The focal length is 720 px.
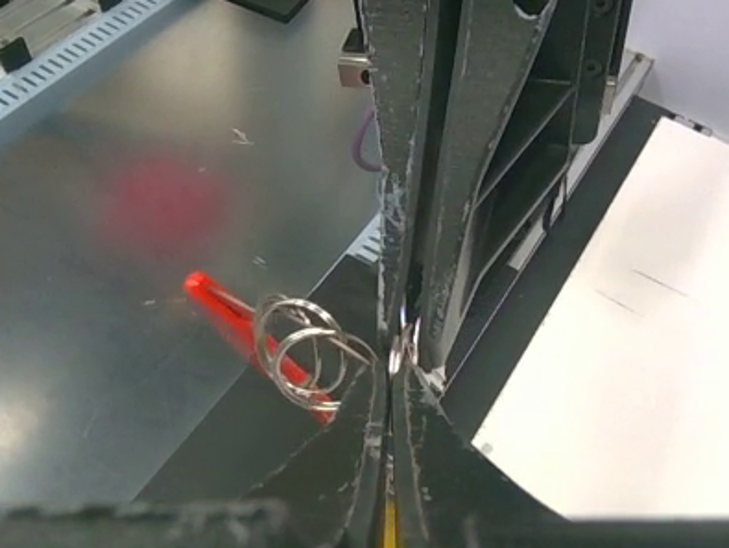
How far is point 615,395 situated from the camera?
1.739 ft

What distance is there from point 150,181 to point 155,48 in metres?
0.18

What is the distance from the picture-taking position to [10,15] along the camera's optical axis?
28.94 inches

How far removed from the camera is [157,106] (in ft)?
2.22

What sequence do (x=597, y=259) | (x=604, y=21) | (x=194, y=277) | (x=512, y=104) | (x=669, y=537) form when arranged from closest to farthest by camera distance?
(x=669, y=537), (x=512, y=104), (x=604, y=21), (x=194, y=277), (x=597, y=259)

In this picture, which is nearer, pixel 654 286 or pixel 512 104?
pixel 512 104

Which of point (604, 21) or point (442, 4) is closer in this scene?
point (442, 4)

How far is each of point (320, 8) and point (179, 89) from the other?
19.3cm

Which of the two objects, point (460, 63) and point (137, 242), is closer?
point (460, 63)

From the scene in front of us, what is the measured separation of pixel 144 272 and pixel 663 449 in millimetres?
410

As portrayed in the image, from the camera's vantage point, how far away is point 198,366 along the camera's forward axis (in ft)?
1.70

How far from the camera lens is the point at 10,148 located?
63.2 cm

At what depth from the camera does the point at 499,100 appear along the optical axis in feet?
0.49

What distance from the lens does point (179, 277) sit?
0.56 meters

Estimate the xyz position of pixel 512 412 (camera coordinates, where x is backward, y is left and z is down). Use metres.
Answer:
(-0.516, -0.108, 0.101)

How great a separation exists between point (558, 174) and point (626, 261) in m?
0.44

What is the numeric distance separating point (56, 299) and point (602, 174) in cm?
48.5

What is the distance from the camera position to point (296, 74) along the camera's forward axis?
71.9 centimetres

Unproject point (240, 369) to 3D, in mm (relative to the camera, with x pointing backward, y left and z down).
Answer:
(-518, 88, 69)

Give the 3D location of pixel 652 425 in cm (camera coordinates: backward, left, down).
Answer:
(-51.7, -21.2, 11.2)

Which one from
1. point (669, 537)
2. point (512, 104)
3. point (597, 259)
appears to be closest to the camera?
point (669, 537)

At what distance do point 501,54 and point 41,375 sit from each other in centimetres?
45.3

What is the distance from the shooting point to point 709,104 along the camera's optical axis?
78.2 centimetres
